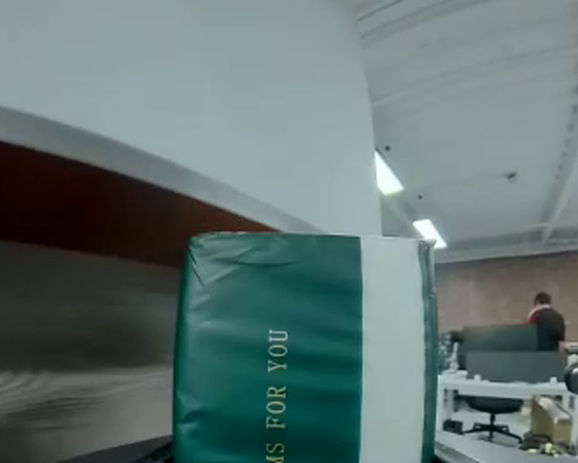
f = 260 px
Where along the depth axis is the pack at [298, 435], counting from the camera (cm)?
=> 5.6 centimetres from the camera.
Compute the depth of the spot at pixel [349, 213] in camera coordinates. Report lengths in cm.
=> Close to 52.0 centimetres.
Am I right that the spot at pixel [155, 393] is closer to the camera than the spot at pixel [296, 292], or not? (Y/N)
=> N
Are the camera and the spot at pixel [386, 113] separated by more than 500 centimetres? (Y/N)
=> N
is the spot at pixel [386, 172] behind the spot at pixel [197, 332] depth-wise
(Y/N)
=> Y
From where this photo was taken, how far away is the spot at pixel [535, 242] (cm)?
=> Somewhere near 368.1 centimetres.
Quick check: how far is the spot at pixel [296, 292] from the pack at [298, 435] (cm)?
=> Looks like 4.0 centimetres.
